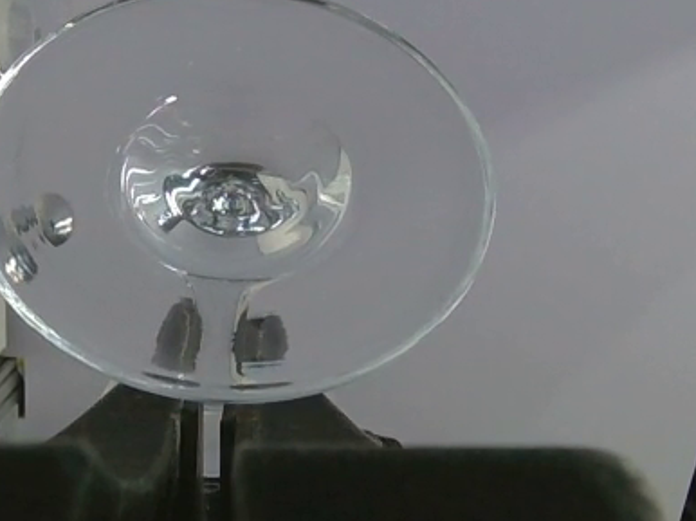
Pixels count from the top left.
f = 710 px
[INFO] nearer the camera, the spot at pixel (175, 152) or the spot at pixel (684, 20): the spot at pixel (175, 152)
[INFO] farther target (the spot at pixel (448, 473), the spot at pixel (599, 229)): the spot at pixel (599, 229)
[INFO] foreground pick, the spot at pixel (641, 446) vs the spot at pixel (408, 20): the spot at pixel (408, 20)
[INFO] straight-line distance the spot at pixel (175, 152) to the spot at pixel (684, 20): 85.0 centimetres
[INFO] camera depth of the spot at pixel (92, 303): 11.3 centimetres
